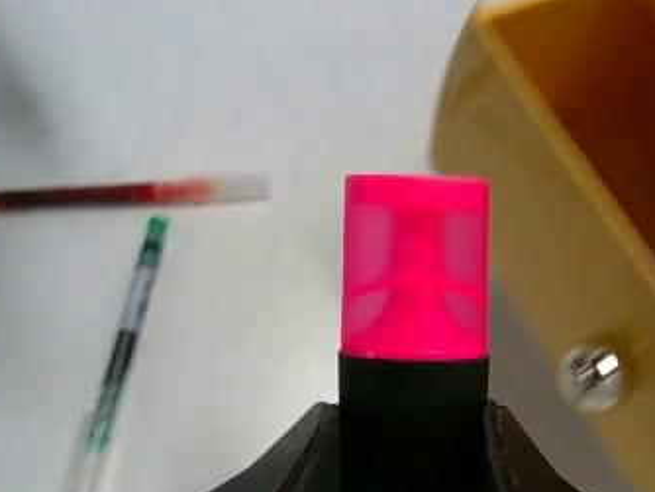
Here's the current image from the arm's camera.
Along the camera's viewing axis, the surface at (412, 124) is 42.6 cm out.
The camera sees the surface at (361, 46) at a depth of 45.0 cm.
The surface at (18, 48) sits 43.9 cm from the camera.
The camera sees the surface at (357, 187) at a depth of 14.0 cm.
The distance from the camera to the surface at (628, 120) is 30.2 cm.
